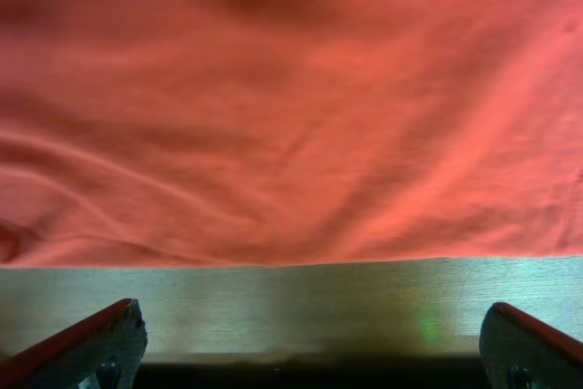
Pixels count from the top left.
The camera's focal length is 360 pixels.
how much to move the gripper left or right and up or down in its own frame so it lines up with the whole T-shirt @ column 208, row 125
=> Left by 5.1 centimetres; up by 2.5 centimetres
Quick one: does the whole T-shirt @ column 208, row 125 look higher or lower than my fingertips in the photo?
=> Higher
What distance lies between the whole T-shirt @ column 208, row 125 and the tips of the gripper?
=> Approximately 11.4 centimetres
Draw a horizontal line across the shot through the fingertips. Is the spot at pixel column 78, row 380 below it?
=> Yes
